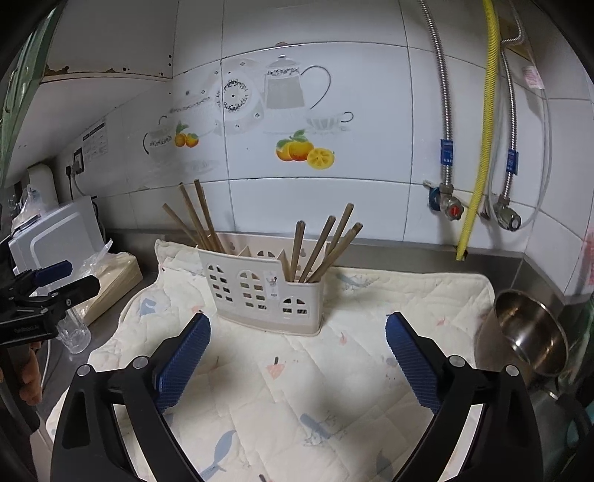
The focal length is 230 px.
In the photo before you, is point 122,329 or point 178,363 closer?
point 178,363

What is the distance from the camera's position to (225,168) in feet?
1.311

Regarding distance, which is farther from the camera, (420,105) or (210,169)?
(210,169)

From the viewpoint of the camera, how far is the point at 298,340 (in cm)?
34.2

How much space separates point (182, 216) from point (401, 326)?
0.503 metres

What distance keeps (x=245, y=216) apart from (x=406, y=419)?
0.436 metres

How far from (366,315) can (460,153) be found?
0.331 metres

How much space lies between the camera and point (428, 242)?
0.378 metres

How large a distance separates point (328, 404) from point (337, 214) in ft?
1.000

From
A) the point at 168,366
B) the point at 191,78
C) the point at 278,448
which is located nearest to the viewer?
the point at 168,366

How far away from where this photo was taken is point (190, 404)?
0.762ft

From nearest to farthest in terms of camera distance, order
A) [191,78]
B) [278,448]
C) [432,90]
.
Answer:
[278,448] < [432,90] < [191,78]

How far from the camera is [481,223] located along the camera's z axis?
330 mm

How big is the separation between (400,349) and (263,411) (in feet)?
0.744

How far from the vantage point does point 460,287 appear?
354mm

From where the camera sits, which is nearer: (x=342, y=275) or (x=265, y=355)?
(x=265, y=355)

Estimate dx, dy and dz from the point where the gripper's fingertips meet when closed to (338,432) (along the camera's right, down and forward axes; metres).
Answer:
(0.049, 0.175, 0.073)

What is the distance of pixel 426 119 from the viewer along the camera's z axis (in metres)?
0.280

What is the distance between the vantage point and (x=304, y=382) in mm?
272

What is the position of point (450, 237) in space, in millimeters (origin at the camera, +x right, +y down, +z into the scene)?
(290, -28, 360)

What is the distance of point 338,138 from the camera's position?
334 mm

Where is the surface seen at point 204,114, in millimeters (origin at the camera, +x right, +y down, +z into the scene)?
(-176, -263, 353)

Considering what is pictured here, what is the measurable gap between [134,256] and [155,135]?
1.033 feet

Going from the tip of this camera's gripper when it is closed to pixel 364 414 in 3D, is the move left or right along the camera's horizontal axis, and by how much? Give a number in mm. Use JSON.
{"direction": "right", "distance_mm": 83}

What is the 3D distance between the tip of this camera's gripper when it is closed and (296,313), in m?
0.211

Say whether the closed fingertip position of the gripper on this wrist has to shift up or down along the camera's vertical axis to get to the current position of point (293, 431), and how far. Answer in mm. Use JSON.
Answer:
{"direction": "down", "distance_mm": 175}

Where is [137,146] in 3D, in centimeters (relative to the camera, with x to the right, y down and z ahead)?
(-38.2, -25.5, 40.9)
